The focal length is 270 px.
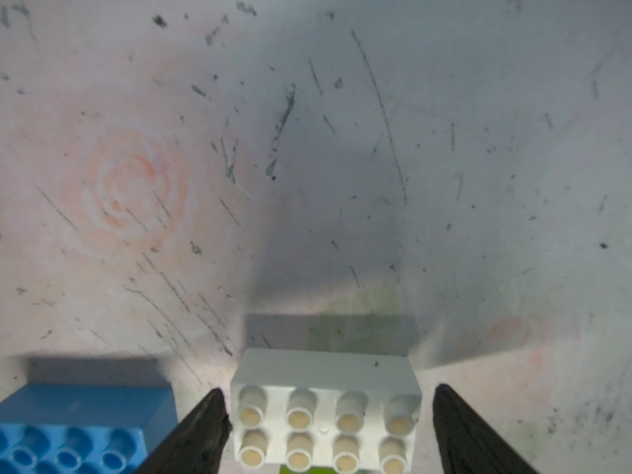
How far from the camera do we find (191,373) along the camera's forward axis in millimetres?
112

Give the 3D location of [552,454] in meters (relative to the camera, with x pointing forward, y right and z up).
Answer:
(0.109, 0.102, -0.087)

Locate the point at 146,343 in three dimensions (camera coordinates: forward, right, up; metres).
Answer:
(0.110, -0.069, -0.041)

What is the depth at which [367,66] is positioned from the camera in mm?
84

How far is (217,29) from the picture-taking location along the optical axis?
0.280 feet

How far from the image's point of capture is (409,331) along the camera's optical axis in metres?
0.101

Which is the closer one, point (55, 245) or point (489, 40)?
point (489, 40)

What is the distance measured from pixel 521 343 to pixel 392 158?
8.3cm

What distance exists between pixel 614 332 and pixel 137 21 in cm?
19.3

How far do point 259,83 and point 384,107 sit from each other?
4.1 cm

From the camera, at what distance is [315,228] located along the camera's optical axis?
9.6 cm

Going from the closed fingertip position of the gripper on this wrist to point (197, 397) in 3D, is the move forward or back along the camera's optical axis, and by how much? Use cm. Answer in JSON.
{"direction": "forward", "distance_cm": 2.1}

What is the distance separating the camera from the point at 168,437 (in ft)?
0.231

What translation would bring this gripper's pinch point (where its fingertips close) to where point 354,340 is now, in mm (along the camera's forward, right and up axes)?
(10, 12, 15)

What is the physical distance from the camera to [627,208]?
8.7cm

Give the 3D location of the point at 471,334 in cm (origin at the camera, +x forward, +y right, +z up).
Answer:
(10.0, 6.0, -3.5)

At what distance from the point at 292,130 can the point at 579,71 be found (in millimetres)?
89

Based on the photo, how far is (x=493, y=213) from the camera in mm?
90

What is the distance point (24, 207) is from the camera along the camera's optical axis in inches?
4.03

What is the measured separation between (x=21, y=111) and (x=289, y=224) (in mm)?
98

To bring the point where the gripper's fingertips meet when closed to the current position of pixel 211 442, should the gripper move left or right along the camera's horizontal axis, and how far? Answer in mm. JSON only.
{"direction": "left", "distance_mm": 36}

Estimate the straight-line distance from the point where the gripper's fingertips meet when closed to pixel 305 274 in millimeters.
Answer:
41
